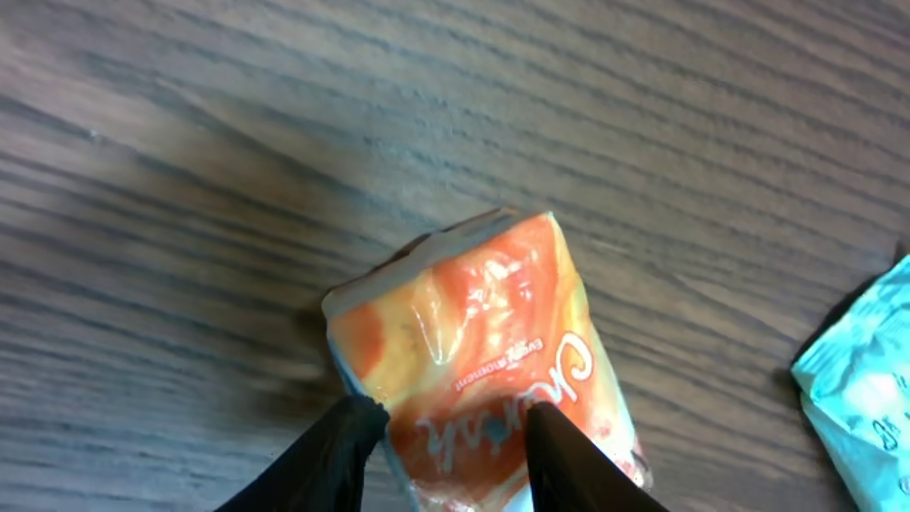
The planar move that aligns the end effector with the orange packet at (462, 334) is 3 millimeters right and 18 millimeters up.
Measured sideways from the fingers, the position of the teal wipes pack at (850, 370) is 129 millimeters right.
In the pointing direction, the distance still to close between the jaws and the orange packet at (462, 334) is 6 millimeters.
